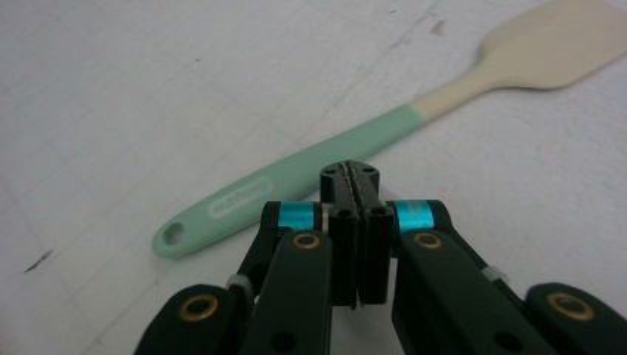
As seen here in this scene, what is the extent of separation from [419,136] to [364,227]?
0.202 ft

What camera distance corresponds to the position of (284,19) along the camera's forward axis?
6.66 inches

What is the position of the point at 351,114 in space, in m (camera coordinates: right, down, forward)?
(0.016, -0.026, 0.132)

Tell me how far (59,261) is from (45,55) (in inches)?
5.40

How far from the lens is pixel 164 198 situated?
12.5 cm

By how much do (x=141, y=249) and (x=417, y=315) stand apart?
3.90 inches

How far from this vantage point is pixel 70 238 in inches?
4.83

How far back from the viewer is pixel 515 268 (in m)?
0.095

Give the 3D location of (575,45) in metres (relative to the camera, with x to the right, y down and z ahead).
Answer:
(0.108, -0.054, 0.132)

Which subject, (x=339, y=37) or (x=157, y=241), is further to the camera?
(x=339, y=37)

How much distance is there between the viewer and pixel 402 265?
0.220 feet

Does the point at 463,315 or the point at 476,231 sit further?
the point at 476,231

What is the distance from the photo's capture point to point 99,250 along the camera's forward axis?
11.8 cm

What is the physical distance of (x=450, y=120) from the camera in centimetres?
12.3

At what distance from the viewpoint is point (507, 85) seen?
0.126 metres

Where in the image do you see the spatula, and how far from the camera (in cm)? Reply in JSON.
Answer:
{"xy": [311, 175], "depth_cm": 10.3}

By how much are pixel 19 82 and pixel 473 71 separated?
23.3cm

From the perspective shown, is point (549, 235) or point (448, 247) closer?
point (448, 247)
